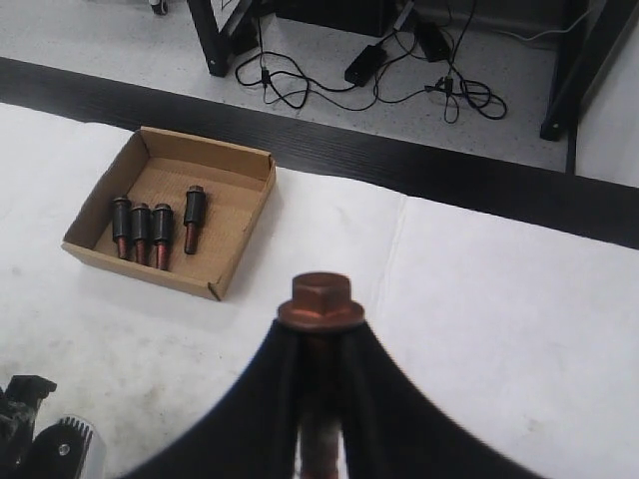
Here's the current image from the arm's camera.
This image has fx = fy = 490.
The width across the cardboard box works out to 17 cm.
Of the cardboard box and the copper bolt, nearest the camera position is the copper bolt.
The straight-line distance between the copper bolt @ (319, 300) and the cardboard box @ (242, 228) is 40 cm.
